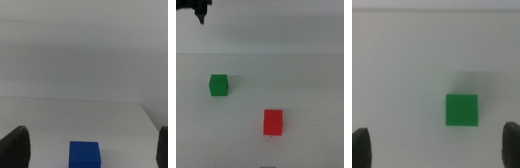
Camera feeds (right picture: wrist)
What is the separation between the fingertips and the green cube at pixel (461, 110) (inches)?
8.5

